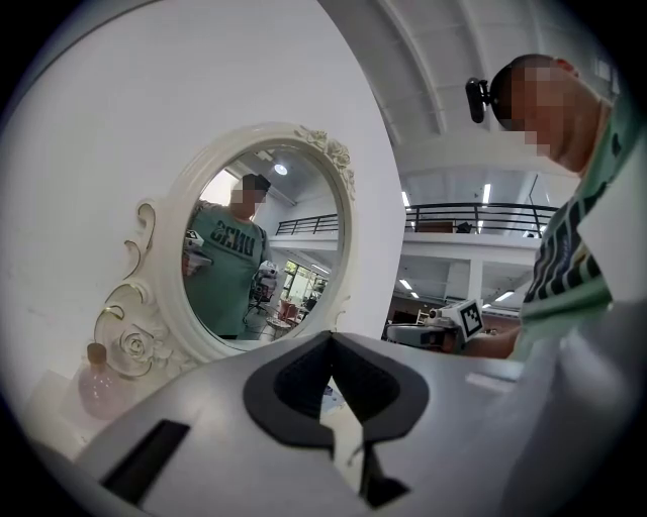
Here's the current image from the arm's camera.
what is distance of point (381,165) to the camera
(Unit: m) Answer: It's about 0.805 metres away.
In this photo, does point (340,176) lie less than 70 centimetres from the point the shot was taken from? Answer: yep
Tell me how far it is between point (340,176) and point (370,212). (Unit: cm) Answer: About 29.7 centimetres, straight-line.
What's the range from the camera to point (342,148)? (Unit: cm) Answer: It's about 42.7 centimetres away.
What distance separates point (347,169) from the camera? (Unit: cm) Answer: I'd estimate 47.0 centimetres.
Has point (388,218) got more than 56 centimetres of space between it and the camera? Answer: yep
